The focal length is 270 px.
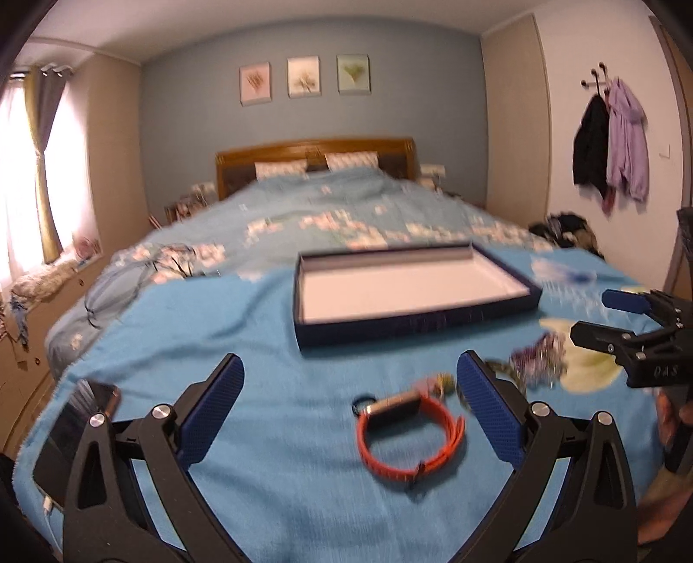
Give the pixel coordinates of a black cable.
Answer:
(130, 276)

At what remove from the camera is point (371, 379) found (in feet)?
0.70

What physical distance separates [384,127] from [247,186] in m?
1.35

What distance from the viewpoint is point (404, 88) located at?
1982 mm

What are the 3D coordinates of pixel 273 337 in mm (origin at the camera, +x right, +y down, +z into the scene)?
(-79, 61, 265)

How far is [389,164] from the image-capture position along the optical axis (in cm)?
219.1

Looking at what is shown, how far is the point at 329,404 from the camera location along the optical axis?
18.9 centimetres

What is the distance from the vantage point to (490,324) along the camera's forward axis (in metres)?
0.27

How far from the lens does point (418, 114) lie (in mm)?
2105

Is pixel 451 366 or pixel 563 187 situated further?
pixel 563 187

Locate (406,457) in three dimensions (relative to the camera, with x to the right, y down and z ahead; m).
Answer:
(0.037, 0.117, 0.143)

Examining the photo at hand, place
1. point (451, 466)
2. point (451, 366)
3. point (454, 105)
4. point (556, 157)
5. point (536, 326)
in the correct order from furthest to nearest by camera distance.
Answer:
point (454, 105) > point (556, 157) > point (536, 326) > point (451, 366) > point (451, 466)

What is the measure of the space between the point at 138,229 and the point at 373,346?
286.9cm

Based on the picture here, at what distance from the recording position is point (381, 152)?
2.15 meters

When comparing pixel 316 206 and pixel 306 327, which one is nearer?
pixel 306 327

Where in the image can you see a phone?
[74,438]

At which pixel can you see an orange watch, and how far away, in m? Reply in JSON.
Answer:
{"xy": [409, 433], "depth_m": 0.161}

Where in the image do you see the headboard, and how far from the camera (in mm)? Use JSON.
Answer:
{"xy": [316, 160], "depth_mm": 2126}

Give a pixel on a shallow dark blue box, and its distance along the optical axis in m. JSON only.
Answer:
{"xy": [416, 294], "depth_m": 0.339}

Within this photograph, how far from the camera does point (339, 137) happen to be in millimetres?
2143

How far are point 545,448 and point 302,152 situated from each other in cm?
240.7

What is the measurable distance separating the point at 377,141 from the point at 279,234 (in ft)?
6.00
